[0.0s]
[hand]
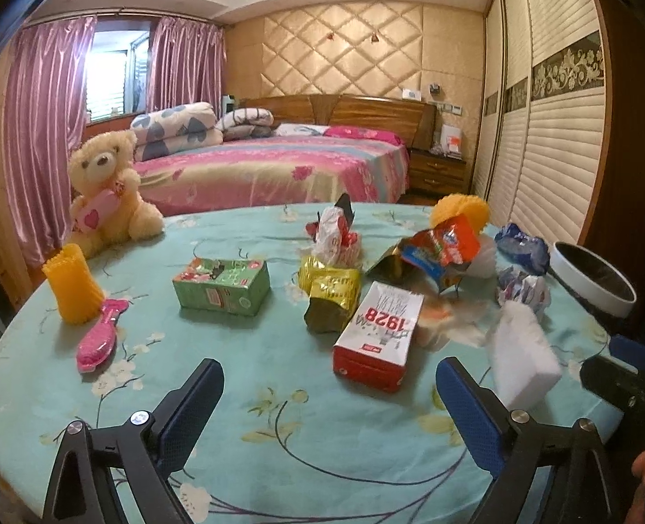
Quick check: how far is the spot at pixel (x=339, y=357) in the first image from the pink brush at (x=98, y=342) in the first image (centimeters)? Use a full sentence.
The vector from the spot at pixel (x=339, y=357) in the first image to the pink brush at (x=98, y=342) in the first image has a length of 21.3cm.

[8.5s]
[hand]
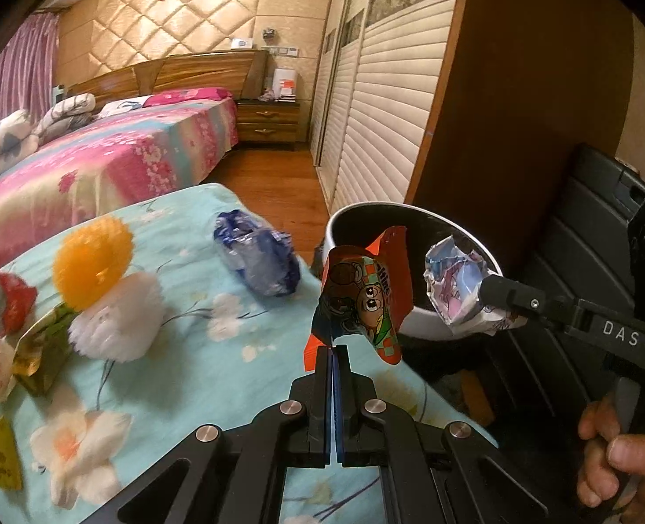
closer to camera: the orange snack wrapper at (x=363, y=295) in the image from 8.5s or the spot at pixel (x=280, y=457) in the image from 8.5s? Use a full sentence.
Of the two, the orange snack wrapper at (x=363, y=295) in the image from 8.5s and the spot at pixel (x=280, y=457) in the image from 8.5s, the one nearest the camera is the spot at pixel (x=280, y=457) in the image from 8.5s.

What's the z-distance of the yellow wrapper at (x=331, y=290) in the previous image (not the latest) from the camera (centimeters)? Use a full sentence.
Judging by eye, the yellow wrapper at (x=331, y=290) in the previous image (not the latest) is 20.6cm from the camera.

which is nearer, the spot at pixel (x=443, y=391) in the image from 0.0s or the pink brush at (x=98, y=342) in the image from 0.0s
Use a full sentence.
From the camera's viewpoint, the closer of the spot at pixel (x=443, y=391) in the image from 0.0s and the pink brush at (x=98, y=342) in the image from 0.0s is the spot at pixel (x=443, y=391) in the image from 0.0s.

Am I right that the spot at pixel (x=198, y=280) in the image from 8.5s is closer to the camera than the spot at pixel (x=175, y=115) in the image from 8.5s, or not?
yes

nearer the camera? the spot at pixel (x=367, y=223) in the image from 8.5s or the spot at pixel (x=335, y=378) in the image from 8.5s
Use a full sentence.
Of the spot at pixel (x=367, y=223) in the image from 8.5s and the spot at pixel (x=335, y=378) in the image from 8.5s, nearest the camera position is the spot at pixel (x=335, y=378) in the image from 8.5s.

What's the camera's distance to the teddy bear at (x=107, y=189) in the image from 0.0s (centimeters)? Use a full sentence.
From the lens, the teddy bear at (x=107, y=189) in the image from 0.0s is about 32.6cm away.

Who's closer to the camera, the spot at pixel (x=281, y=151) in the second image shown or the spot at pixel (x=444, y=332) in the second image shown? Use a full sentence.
Of the spot at pixel (x=281, y=151) in the second image shown and the spot at pixel (x=444, y=332) in the second image shown, the one in front from the camera's view is the spot at pixel (x=444, y=332) in the second image shown.

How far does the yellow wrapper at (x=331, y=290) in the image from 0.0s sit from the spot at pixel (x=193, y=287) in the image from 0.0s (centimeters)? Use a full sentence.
Measured point to point, the spot at pixel (x=193, y=287) in the image from 0.0s and the yellow wrapper at (x=331, y=290) in the image from 0.0s are 11.7cm apart.

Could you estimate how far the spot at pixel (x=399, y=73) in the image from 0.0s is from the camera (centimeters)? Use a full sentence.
The spot at pixel (x=399, y=73) in the image from 0.0s lies at roughly 205.7cm from the camera.

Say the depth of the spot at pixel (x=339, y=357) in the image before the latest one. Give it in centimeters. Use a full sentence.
Judging by eye, the spot at pixel (x=339, y=357) in the image before the latest one is 17.8cm from the camera.

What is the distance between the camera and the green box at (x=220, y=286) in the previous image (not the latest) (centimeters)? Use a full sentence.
Looking through the camera, the green box at (x=220, y=286) in the previous image (not the latest) is about 21.2cm away.

